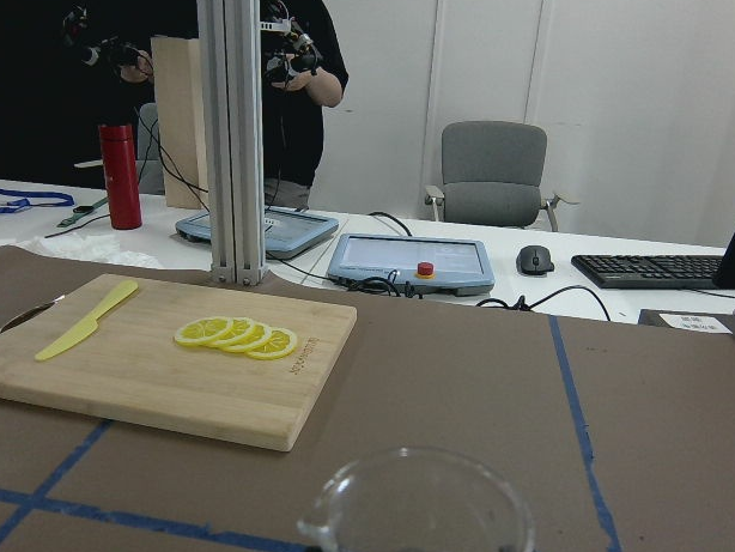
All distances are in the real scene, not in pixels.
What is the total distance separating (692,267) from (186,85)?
116.3 cm

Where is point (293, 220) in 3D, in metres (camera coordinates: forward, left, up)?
(1.222, 0.162, 0.122)

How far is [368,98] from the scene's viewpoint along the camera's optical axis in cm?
248.1

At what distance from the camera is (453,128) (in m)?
2.243

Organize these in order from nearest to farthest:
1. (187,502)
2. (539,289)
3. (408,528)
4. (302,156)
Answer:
(408,528) < (187,502) < (539,289) < (302,156)

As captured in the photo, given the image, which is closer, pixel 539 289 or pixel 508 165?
pixel 539 289

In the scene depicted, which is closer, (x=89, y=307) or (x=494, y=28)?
(x=89, y=307)

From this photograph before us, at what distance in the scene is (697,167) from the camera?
2.385 m

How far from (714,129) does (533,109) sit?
0.754 meters

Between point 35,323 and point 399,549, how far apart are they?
52.1cm

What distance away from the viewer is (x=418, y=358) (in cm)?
58.0

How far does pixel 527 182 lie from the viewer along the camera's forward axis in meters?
2.322

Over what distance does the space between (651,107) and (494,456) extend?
92.04 inches

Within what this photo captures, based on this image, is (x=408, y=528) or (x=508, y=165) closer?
(x=408, y=528)

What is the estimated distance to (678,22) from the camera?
2193mm

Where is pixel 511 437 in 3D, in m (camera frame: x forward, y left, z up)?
(0.471, -0.123, -0.138)

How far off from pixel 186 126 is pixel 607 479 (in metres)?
1.198

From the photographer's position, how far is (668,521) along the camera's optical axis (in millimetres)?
392

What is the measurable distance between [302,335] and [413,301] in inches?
7.23

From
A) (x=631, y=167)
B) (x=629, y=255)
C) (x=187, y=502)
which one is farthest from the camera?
(x=631, y=167)

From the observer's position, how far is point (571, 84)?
2333 millimetres

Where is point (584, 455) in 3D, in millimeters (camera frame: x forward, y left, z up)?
(454, -179, -148)

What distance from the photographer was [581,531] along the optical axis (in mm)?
382
